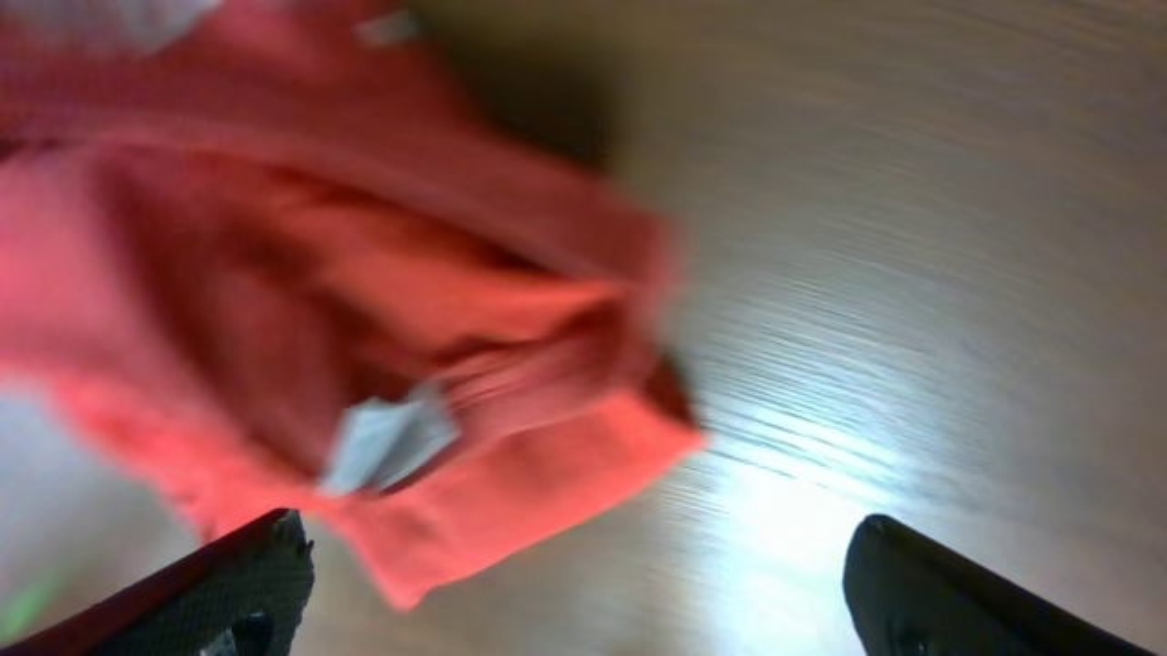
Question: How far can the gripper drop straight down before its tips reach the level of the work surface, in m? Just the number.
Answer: 0.123

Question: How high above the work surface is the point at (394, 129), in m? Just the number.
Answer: 0.034

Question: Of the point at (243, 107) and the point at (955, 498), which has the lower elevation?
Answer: point at (955, 498)

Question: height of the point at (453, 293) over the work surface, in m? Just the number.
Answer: 0.037

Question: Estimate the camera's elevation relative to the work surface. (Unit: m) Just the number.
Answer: 0.189

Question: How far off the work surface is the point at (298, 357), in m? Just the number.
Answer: 0.043

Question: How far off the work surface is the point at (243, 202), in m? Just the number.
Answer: 0.035

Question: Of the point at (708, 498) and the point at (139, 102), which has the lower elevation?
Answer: point at (708, 498)

